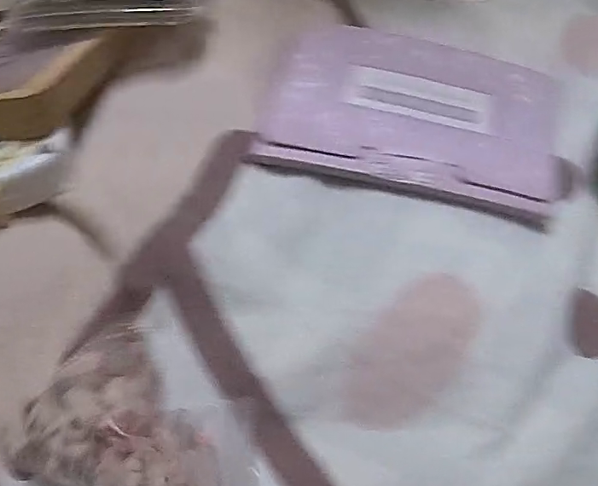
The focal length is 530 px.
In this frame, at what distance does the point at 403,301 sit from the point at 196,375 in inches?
2.32

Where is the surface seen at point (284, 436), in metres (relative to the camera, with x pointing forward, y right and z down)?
(0.125, -0.004, 0.048)

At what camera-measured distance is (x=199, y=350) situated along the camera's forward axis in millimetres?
134

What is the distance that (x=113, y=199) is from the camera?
0.500 feet

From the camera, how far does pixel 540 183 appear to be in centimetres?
15.5

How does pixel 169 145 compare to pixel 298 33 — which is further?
pixel 298 33

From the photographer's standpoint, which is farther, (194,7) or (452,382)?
(194,7)

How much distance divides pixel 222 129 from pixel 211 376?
7.9 centimetres

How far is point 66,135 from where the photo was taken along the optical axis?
0.510 ft

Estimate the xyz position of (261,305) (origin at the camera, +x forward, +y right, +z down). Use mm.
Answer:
(140, -10, 16)

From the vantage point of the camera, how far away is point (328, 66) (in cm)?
17.6

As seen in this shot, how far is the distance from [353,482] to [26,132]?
0.138 metres

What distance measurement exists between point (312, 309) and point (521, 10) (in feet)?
0.557

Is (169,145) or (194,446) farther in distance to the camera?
(169,145)

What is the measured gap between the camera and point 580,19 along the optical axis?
0.689ft

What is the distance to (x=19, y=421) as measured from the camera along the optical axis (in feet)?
0.402

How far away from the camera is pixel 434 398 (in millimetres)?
130

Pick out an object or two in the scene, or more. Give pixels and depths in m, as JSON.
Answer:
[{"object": "purple box", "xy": [413, 116], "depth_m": 0.166}]
